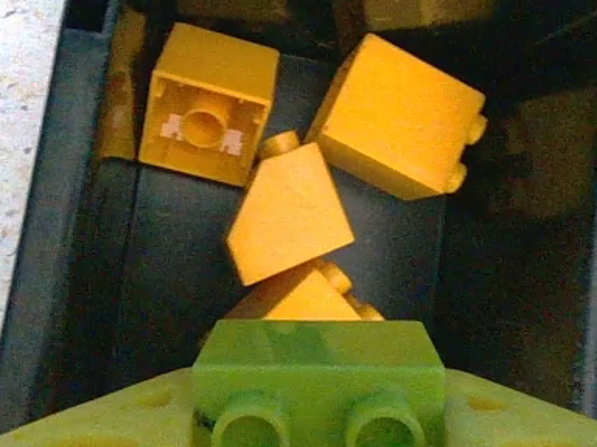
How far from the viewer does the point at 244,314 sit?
168 millimetres

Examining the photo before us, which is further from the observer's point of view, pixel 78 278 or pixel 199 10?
pixel 199 10

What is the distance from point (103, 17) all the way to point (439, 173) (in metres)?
0.097

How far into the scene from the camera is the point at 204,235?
0.185 m

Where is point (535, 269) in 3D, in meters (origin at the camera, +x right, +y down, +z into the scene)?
(0.056, 0.011, 0.143)

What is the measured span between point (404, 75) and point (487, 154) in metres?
0.034

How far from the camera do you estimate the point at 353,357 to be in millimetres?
78

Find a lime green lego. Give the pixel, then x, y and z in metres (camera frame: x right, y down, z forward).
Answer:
(319, 399), at (0.003, 0.021, 0.075)

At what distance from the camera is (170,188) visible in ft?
0.601

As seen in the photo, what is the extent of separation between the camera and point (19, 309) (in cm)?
10.5

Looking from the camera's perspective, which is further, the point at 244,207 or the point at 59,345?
the point at 244,207

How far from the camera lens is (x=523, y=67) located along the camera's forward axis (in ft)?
0.518

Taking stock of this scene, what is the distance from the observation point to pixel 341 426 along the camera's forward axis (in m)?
0.076

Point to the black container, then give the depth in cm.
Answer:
[48, 259], 10.7 cm

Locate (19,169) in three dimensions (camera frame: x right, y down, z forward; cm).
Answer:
(-8.3, -1.6, 17.9)

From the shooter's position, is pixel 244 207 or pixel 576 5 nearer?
pixel 576 5

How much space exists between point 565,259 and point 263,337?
0.264ft

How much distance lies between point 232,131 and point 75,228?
0.219 feet

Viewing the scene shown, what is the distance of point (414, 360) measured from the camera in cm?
7.7
